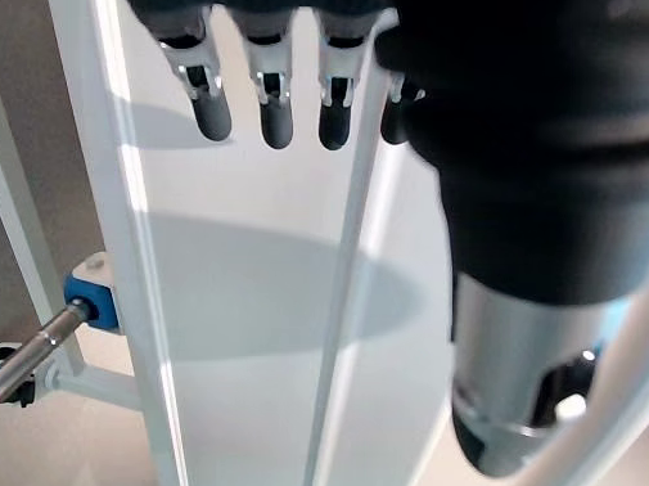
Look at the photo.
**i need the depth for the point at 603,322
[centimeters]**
Roughly 6.0 cm

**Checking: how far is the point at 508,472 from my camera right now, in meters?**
Roughly 0.085 m

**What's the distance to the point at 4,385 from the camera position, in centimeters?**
Roughly 25.6 cm

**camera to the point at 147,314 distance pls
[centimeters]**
Roughly 25.3 cm

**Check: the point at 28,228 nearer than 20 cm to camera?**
No

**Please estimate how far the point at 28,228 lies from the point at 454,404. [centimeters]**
Roughly 53.1 cm

